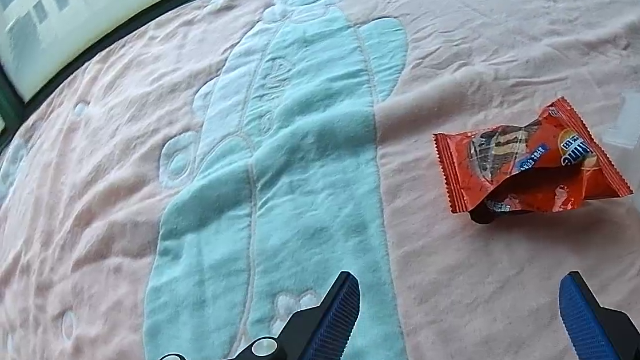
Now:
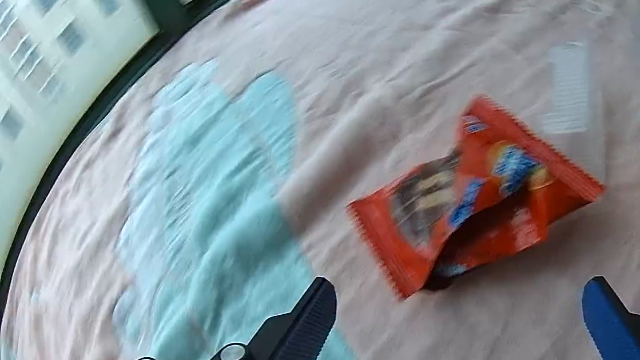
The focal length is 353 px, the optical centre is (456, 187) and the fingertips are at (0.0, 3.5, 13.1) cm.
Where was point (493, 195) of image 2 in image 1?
[554, 160]
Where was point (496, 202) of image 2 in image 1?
[554, 165]
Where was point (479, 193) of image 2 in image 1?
[544, 154]
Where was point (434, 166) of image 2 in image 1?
[514, 128]
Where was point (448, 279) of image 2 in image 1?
[493, 214]
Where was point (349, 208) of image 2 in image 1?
[432, 137]
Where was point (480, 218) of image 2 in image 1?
[537, 174]
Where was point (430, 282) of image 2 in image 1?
[479, 209]
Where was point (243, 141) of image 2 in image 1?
[353, 59]
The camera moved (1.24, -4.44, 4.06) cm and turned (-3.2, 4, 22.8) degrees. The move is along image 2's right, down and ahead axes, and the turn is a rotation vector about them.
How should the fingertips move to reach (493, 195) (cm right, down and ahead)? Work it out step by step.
Same point in image 1: (554, 160)
Lens distortion: small
Without the rotation = (554, 160) rotated by (3.2, -4, -22.8) degrees = (508, 110)
Parallax in y = 110 - 195 = -85 px
Pixels from centre = 110 - 187 = -77 px
Depth = (focal length * move down - pixels from centre * move ahead) / parallax = (353 * (-4.44) - (-77) * 4.06) / (-85) = (-1567.32 - (-312.62)) / (-85) = -1254.7 / (-85) = 14.8 cm
Right of the camera = (x - centre x) * depth / focal length = (493 - 456) * 14.8 / 353 = 1.6 cm
Down from the camera = (y - centre y) * depth / focal length = (195 - 187) * 14.8 / 353 = 0.3 cm
Offset = (right, down, depth) - fingertips = (1.6, 0.3, 14.8) - (0.0, 3.5, 13.1) = (1.6, -3.2, 1.7) cm
If I closed now, would that point be between the fingertips? no
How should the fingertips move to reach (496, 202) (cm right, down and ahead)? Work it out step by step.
Same point in image 1: (554, 165)
Lens distortion: small
Without the rotation = (554, 165) rotated by (3.2, -4, -22.8) degrees = (509, 115)
Parallax in y = 115 - 202 = -87 px
Pixels from centre = 115 - 187 = -72 px
Depth = (focal length * move down - pixels from centre * move ahead) / parallax = (353 * (-4.44) - (-72) * 4.06) / (-87) = (-1567.32 - (-292.32)) / (-87) = -1275 / (-87) = 14.7 cm
Right of the camera = (x - centre x) * depth / focal length = (496 - 456) * 14.7 / 353 = 1.7 cm
Down from the camera = (y - centre y) * depth / focal length = (202 - 187) * 14.7 / 353 = 0.6 cm
Offset = (right, down, depth) - fingertips = (1.7, 0.6, 14.7) - (0.0, 3.5, 13.1) = (1.7, -2.9, 1.6) cm
If I closed now, would that point be between the fingertips? no
